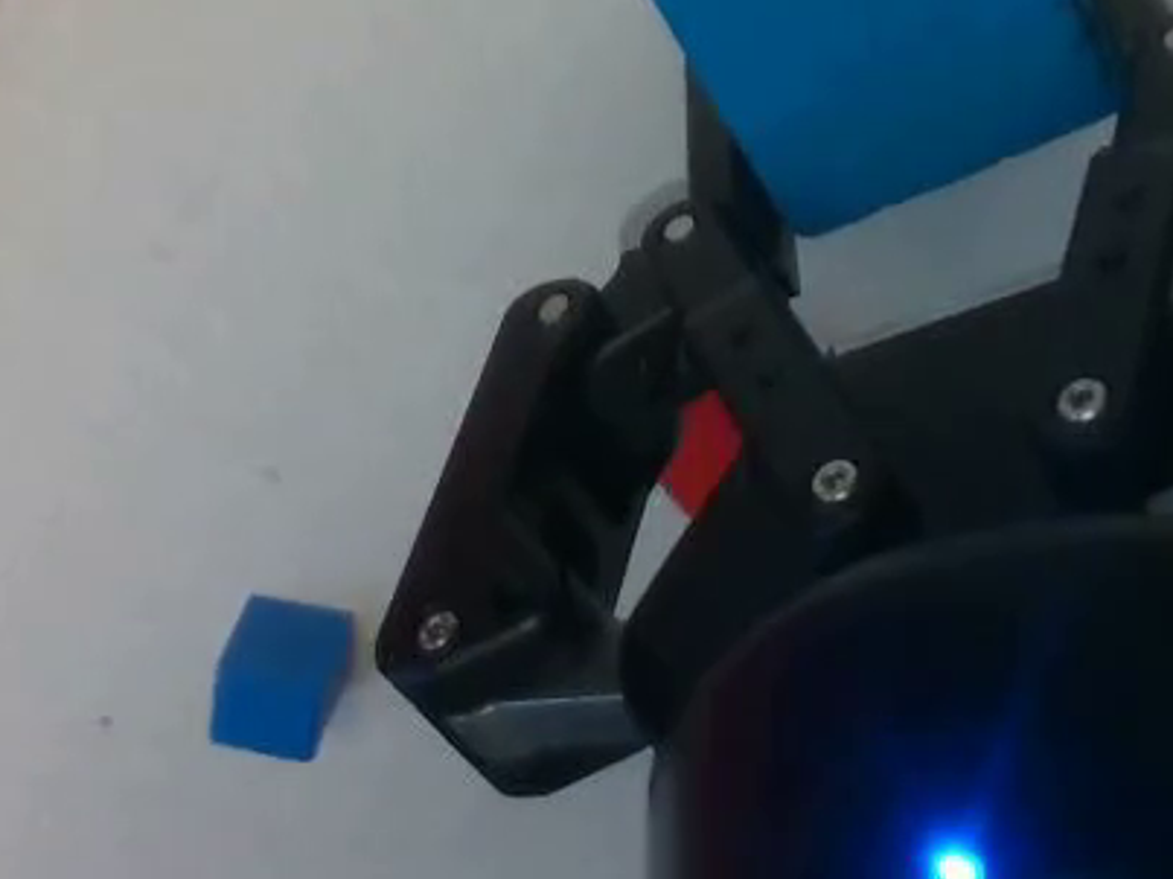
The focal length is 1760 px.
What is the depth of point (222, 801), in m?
0.534
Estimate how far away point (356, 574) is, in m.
0.479
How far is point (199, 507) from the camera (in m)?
0.471
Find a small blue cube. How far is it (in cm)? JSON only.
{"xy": [286, 656], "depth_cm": 47.2}
